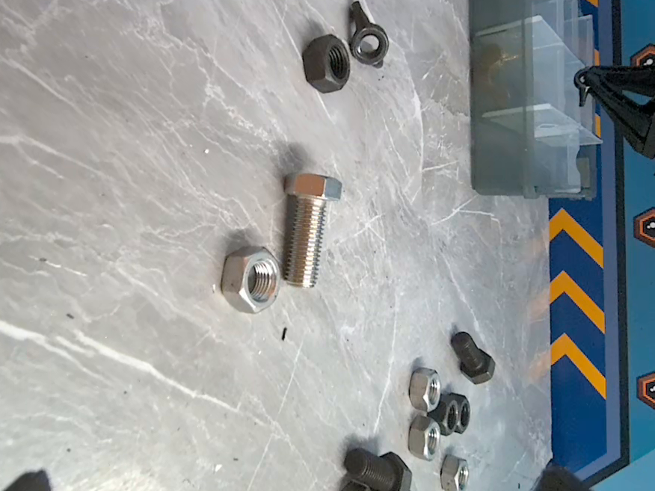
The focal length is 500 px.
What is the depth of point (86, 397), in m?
0.165
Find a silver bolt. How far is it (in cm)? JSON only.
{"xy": [311, 189], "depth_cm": 23.0}
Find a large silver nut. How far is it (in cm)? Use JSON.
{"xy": [251, 267], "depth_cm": 21.0}
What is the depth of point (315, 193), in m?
0.229
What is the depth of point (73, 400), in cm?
16.2
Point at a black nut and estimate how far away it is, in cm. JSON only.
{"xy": [326, 55], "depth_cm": 24.8}
